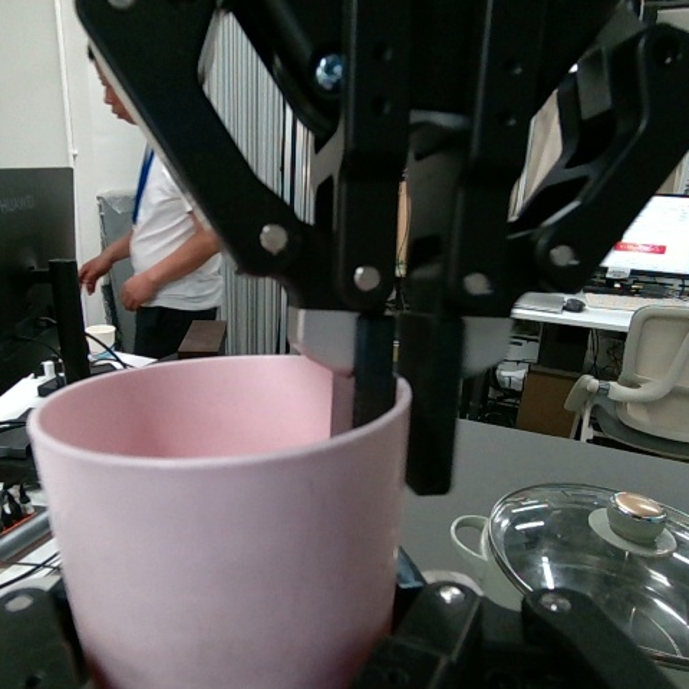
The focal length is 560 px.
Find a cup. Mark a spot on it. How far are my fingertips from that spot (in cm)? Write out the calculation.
Where the fingertips would meet: at (253, 560), depth ~ 16.4 cm
Cup: at (227, 531), depth ~ 7.9 cm
Forward = object depth - fingertip depth = 7.9 - 16.4 = -8.5 cm
Right of the fingertips ~ 0.2 cm
Down from the fingertips ~ -3.7 cm
Total distance = sqrt(forward**2 + right**2 + down**2) = sqrt((-8.5)**2 + 0.2**2 + (-3.7)**2) = 9.3 cm
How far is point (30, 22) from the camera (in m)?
1.972
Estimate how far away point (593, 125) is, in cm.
11.8
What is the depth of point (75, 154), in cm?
205.7
